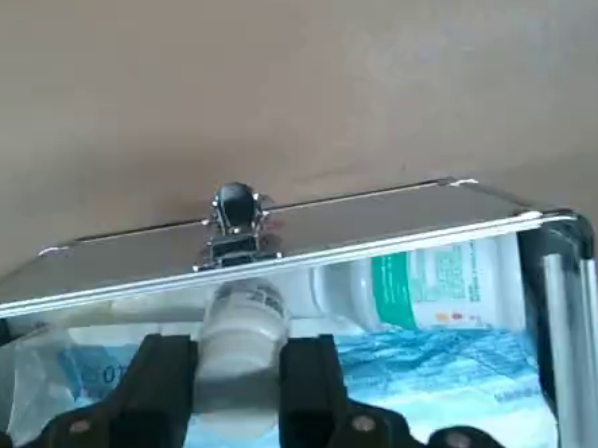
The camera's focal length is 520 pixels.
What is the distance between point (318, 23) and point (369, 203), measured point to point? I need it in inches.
4in
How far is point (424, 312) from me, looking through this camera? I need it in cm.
21cm
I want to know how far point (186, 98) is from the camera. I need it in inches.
11in
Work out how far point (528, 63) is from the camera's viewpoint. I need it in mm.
288mm
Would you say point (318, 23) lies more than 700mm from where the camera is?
no
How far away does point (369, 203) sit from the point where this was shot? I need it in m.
0.27m
